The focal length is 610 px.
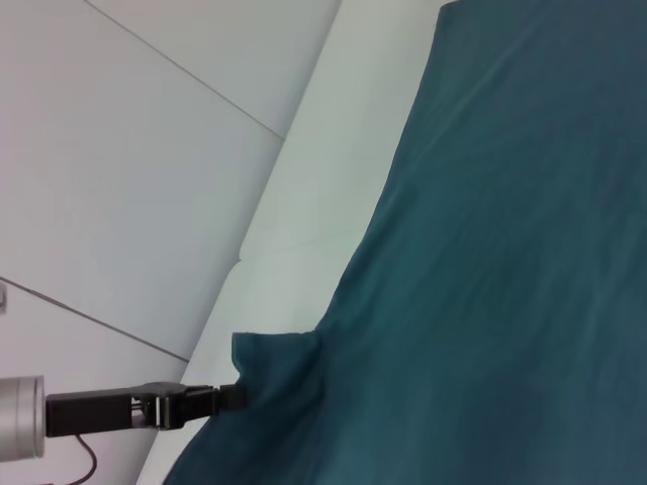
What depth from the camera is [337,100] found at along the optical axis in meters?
0.880

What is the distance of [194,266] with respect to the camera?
0.885 metres

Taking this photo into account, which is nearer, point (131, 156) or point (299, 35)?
point (131, 156)

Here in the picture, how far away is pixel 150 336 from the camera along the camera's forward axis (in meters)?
0.841

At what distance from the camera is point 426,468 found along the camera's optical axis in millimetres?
414

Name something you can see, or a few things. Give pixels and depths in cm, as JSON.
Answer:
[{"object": "shirt", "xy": [505, 254], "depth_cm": 45.0}, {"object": "table", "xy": [321, 182], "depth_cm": 78.1}]

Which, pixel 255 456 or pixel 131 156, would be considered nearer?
pixel 255 456

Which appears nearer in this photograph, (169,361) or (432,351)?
(432,351)

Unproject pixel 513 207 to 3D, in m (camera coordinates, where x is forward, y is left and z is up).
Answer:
(0.468, -0.140, 0.028)

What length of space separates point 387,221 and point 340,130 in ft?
0.850

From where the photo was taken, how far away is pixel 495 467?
1.215ft

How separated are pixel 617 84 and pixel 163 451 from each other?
651 mm

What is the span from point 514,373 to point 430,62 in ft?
1.381

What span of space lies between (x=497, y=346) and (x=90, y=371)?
22.59 inches

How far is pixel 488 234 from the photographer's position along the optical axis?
0.476 m

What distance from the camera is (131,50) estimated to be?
2.809ft

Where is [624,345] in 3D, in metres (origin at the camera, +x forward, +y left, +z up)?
(0.342, -0.163, -0.056)

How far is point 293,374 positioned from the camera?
1.777 ft
